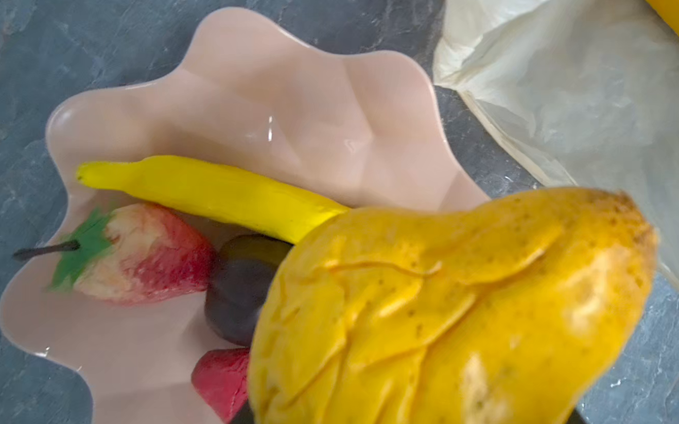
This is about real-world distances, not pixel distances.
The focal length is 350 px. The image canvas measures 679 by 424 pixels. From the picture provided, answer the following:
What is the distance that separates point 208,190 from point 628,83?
289mm

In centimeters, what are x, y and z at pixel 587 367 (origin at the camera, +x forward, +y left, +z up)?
(5.6, -4.3, -2.5)

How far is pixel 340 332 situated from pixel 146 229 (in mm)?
163

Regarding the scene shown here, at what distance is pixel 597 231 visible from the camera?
5.5 centimetres

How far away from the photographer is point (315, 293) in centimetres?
6.8

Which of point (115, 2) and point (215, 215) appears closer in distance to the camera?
point (215, 215)

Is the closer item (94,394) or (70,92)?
(94,394)

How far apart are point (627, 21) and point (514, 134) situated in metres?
0.115

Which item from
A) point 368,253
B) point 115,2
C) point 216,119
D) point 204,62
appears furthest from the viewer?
point 115,2

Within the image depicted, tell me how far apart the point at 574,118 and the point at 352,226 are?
0.751ft

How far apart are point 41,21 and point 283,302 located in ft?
1.029

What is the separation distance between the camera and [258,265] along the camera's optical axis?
8.10 inches

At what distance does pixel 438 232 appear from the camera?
6.7 centimetres

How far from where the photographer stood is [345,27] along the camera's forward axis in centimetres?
23.9

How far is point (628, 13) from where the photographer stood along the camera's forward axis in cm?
20.2

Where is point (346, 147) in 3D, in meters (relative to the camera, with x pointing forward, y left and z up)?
(0.225, -0.006, 0.040)

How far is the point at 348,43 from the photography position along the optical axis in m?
0.240

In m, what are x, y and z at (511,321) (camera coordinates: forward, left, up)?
(0.056, -0.029, -0.017)

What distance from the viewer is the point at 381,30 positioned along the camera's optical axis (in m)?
0.235

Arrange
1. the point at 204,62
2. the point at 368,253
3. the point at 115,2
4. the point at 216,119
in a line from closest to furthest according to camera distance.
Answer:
the point at 368,253 → the point at 204,62 → the point at 216,119 → the point at 115,2

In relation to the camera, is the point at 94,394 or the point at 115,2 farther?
the point at 115,2

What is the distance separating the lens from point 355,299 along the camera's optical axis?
64mm

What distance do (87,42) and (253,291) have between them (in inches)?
8.24
